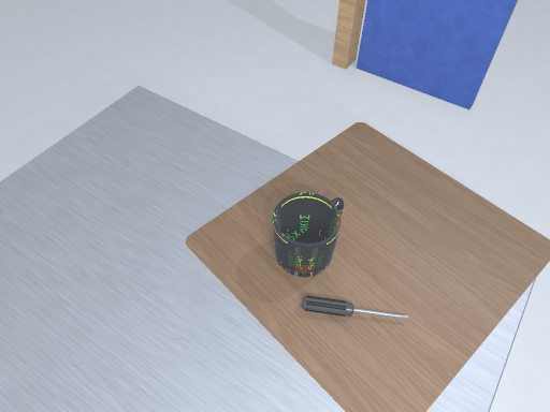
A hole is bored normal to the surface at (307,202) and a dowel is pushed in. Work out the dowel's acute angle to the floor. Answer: 1°.
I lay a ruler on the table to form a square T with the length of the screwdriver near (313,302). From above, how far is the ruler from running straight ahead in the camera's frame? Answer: 9°.
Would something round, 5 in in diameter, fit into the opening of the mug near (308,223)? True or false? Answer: False.
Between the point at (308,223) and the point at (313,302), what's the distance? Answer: 5 in.
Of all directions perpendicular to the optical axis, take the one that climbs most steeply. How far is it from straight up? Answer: 51°.
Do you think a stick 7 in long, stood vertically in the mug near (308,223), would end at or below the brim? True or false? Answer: False.
